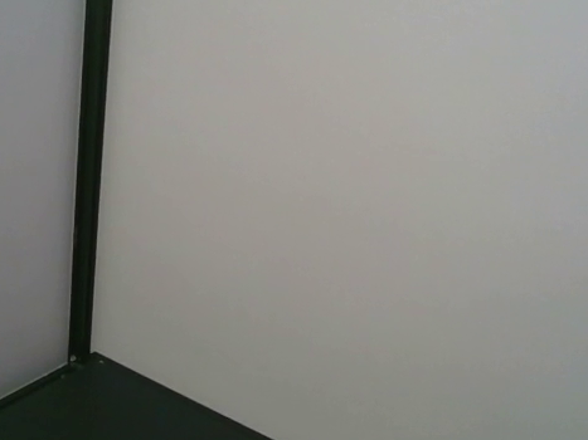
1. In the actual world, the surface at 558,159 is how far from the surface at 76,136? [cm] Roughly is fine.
Around 67 centimetres.
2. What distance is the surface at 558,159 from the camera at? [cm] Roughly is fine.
Around 61 centimetres.
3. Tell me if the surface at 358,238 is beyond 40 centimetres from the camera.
Yes.
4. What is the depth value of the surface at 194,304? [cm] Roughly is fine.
Around 84 centimetres.
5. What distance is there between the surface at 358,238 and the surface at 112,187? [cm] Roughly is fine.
Around 41 centimetres.
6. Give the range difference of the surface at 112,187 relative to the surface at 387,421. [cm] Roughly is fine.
Around 12 centimetres.
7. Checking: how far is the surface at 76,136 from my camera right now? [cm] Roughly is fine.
Around 84 centimetres.
